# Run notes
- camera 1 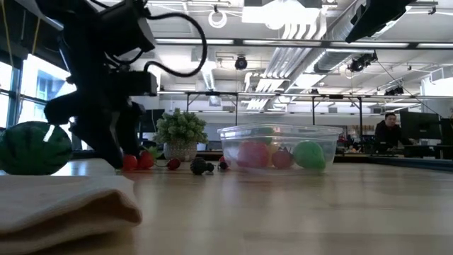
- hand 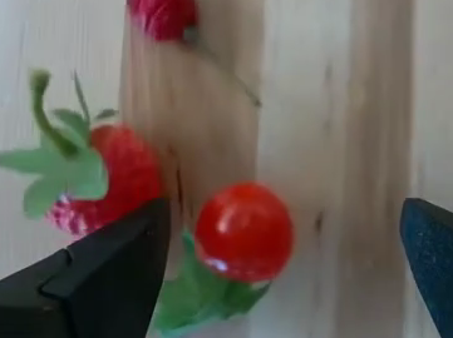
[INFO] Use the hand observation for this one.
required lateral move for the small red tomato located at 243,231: left
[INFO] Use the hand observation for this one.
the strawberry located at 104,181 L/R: left
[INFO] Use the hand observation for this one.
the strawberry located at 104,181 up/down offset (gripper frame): up: 13 mm
